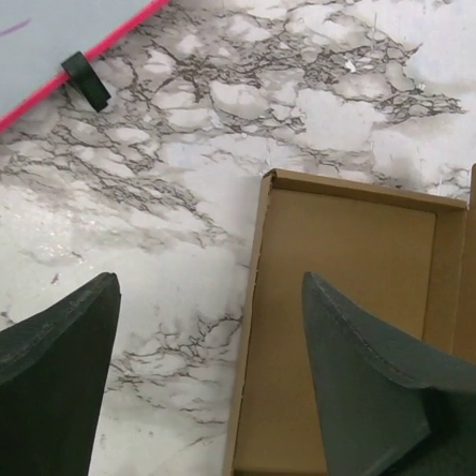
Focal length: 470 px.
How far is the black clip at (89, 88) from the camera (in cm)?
25.1
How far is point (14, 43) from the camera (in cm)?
23.8
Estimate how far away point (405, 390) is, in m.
0.062
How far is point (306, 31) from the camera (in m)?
0.318
